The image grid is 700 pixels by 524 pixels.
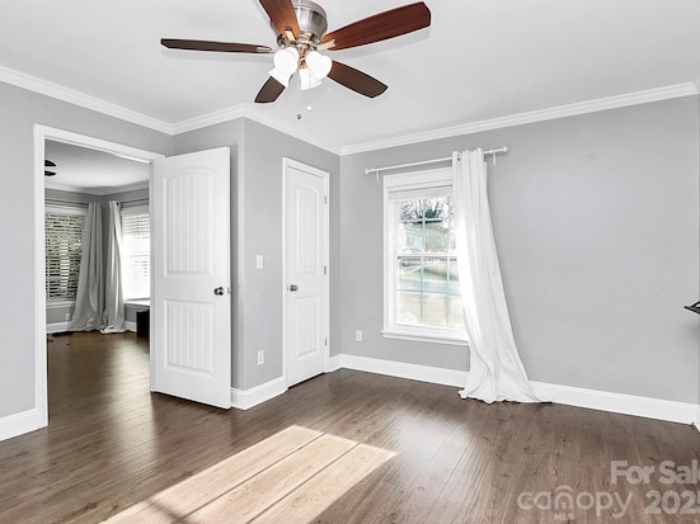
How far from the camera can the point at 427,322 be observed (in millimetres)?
4265

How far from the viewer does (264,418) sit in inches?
126

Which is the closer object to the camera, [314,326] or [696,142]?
[696,142]

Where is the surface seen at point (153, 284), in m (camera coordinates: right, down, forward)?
(-1.82, 0.21, 3.75)

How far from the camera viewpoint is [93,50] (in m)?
2.46

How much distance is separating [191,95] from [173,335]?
79.8 inches

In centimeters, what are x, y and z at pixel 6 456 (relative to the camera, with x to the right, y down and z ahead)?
(-212, 120, 246)

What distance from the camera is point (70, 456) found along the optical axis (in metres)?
2.50

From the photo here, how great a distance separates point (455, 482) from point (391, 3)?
2.54 m

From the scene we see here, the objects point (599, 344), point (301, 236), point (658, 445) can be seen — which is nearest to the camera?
point (658, 445)

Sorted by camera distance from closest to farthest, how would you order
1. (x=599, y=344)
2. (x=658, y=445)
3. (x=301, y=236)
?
(x=658, y=445)
(x=599, y=344)
(x=301, y=236)

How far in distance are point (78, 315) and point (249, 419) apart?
560 centimetres

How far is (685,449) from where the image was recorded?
2728 mm

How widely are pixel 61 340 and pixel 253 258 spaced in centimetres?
465

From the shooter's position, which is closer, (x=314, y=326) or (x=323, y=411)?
(x=323, y=411)

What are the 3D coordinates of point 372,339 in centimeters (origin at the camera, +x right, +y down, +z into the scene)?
(24, 85, 454)

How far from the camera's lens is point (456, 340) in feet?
13.2

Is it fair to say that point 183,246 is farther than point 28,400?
Yes

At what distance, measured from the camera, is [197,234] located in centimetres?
347

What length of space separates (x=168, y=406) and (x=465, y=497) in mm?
2468

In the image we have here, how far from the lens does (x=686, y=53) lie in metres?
2.68

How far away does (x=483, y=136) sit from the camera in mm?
3913

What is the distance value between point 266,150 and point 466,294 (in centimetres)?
223
